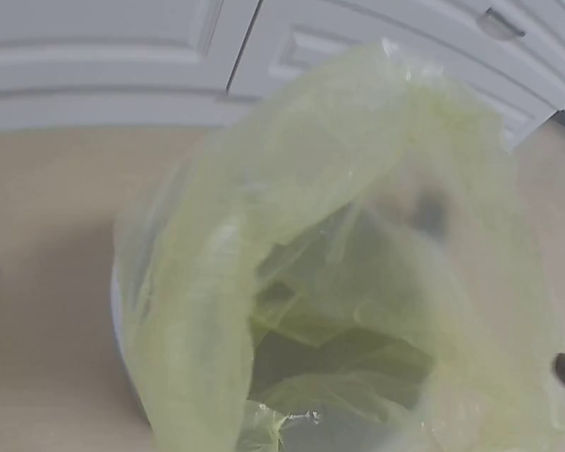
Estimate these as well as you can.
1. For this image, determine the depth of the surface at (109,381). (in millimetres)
It's about 346 millimetres away.
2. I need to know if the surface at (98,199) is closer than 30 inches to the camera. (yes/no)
Yes.
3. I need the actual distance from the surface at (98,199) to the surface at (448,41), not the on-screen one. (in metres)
Roughly 0.606 metres.
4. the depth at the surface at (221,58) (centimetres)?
Depth: 52.0 centimetres.
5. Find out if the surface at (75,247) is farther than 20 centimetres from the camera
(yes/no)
Yes.
